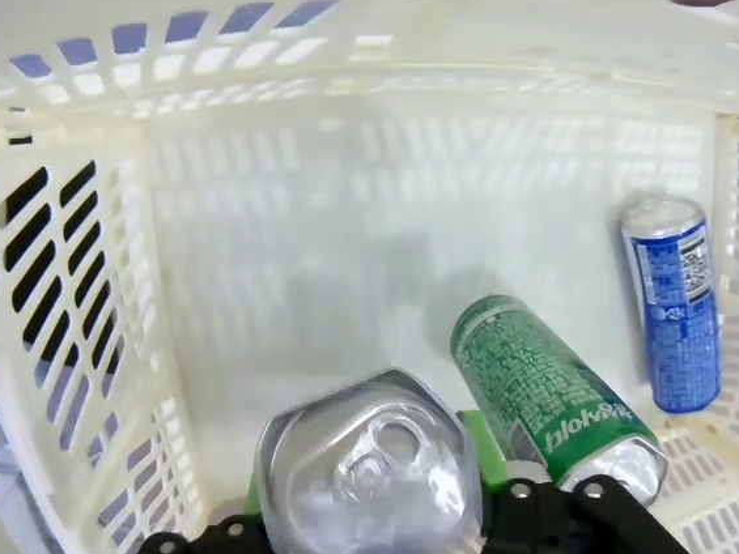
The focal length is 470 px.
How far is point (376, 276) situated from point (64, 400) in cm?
15.9

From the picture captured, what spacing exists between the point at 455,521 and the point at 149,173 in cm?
20.0

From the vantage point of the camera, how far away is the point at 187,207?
0.714 feet

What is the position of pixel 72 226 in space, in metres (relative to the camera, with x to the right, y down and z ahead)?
(-0.104, -0.019, 0.144)

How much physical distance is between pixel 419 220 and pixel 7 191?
18.4cm

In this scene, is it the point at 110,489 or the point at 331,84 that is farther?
the point at 331,84

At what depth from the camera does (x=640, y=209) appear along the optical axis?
24.6 centimetres

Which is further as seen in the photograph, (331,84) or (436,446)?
(331,84)

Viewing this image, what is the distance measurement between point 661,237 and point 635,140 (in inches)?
2.53

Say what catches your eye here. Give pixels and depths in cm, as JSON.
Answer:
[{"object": "blue can", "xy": [674, 305], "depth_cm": 22.7}]

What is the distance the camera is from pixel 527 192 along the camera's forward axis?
0.241 meters

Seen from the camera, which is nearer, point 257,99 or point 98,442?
point 98,442

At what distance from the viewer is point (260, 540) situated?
0.308ft

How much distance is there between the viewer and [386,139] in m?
0.223

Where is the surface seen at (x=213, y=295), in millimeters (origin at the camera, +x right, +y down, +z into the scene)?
(-79, 9, 232)

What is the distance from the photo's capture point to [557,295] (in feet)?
0.853

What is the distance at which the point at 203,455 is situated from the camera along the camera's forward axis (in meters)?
0.254

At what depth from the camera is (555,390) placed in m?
0.169
